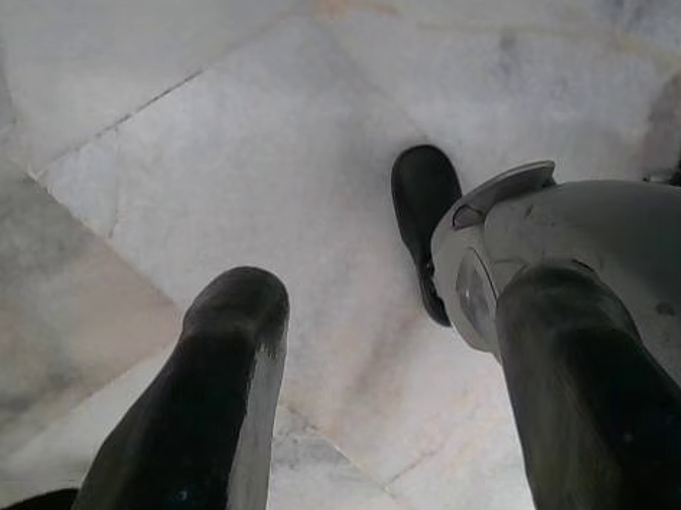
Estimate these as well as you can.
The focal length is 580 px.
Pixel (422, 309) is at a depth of 0.64 m.
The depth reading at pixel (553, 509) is 0.08 m.
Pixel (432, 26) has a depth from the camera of 0.58 m.
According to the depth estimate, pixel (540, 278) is 0.09 m from the camera.
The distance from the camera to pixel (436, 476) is 0.68 m.
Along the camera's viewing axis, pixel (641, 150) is 0.60 m out.
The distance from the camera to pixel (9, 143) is 0.61 m.
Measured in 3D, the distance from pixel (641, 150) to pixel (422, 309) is 0.28 m.
